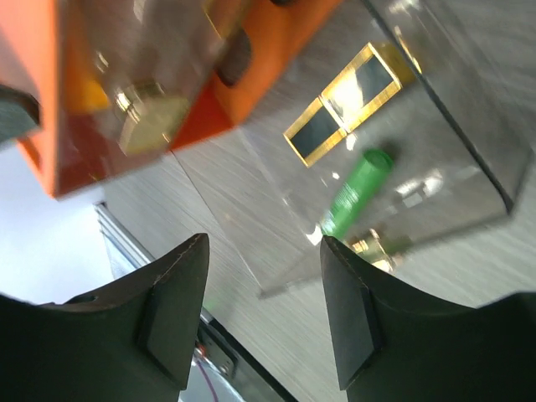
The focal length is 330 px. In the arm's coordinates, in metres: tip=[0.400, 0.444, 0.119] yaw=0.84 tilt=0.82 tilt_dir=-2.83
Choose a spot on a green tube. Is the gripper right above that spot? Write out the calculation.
Green tube: at (356, 191)
Where the gripper would land: (345, 190)
Gap right in the image ≈ 0.007 m
Gap up in the image ≈ 0.001 m
Image right, in the arm's axes = (cos(yaw), sin(yaw)) = (cos(0.84), sin(0.84)) = (0.667, 0.745)
Image up, in the arm's axes = (-sin(yaw), cos(yaw)) = (-0.745, 0.667)
Move = gap right × image right + gap up × image up = 0.007 × (0.667, 0.745) + 0.001 × (-0.745, 0.667) = (0.004, 0.006) m
Goal = tip + move = (0.400, 0.444) + (0.004, 0.006) = (0.404, 0.450) m
Distance to move = √(0.004² + 0.006²) = 0.007 m
Lined up (within 0.02 m)? 0.007 < 0.02, so yes
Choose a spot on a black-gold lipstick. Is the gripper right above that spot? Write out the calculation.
Black-gold lipstick: at (348, 100)
Where the gripper would land: (345, 190)
Gap right in the image ≈ -0.002 m
Gap up in the image ≈ 0.052 m
Image right, in the arm's axes = (cos(yaw), sin(yaw)) = (cos(0.84), sin(0.84)) = (0.667, 0.745)
Image up, in the arm's axes = (-sin(yaw), cos(yaw)) = (-0.745, 0.667)
Move = gap right × image right + gap up × image up = -0.002 × (0.667, 0.745) + 0.052 × (-0.745, 0.667) = (-0.040, 0.033) m
Goal = tip + move = (0.400, 0.444) + (-0.040, 0.033) = (0.360, 0.477) m
Distance to move = √((-0.040)² + 0.033²) = 0.052 m
Lined up (within 0.02 m)? 0.052 ≥ 0.02, so no
